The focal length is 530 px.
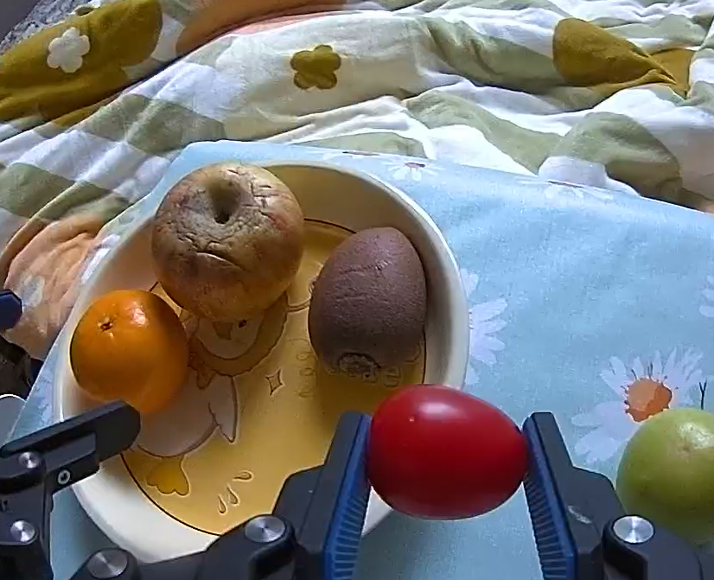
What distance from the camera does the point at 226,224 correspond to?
22.0cm

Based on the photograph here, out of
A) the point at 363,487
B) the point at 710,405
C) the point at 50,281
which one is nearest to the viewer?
the point at 363,487

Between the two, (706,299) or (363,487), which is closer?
(363,487)

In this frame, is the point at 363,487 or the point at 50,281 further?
the point at 50,281

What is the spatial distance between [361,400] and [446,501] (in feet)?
0.398

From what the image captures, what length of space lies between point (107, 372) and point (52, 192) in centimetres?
58.6

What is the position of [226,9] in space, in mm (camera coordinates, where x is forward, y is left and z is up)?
(703, 209, 415)

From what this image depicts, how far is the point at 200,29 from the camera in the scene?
71.2cm

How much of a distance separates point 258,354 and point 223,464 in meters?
0.054

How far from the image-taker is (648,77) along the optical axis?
0.497 metres

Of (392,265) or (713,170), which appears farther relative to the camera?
(713,170)

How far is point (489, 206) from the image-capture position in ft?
0.884

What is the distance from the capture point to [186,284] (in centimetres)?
21.2

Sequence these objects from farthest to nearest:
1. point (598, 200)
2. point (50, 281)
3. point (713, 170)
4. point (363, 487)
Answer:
1. point (50, 281)
2. point (713, 170)
3. point (598, 200)
4. point (363, 487)

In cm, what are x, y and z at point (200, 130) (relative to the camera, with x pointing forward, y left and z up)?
(64.1, 20.6, 20.2)

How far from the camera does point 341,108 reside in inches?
24.73

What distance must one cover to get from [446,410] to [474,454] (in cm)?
1.1

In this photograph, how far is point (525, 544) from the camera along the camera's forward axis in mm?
180

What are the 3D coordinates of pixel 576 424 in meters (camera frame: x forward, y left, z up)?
(0.200, -0.089, -0.056)

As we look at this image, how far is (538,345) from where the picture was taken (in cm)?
22.3

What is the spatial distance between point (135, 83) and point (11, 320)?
644 mm

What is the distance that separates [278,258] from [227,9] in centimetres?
65.2

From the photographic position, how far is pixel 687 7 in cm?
60.7
